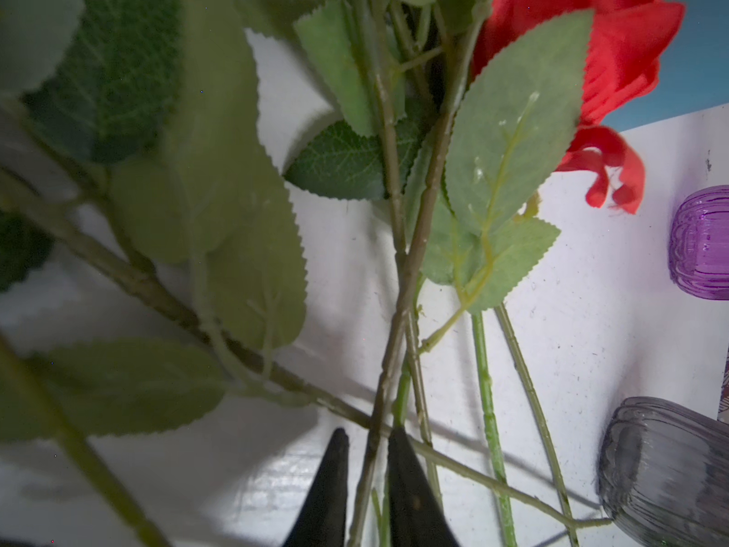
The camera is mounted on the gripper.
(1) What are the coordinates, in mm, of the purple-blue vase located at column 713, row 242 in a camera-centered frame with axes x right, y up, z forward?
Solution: 320, 21, 283
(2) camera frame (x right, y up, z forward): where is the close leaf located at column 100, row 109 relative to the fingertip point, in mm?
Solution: -50, 79, -36
